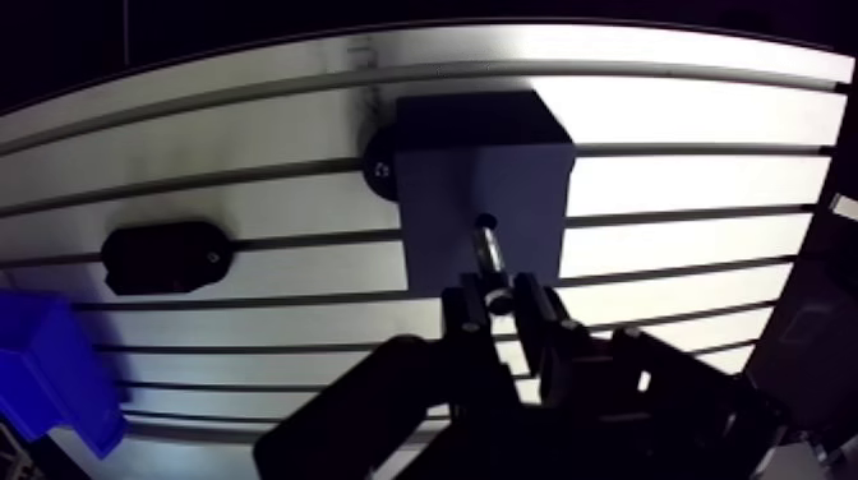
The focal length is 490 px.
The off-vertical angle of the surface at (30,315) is 4°.
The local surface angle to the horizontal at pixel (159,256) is 30°.
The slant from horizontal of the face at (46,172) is 0°.
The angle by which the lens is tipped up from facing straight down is 36°.
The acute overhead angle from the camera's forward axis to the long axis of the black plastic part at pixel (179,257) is 89°.
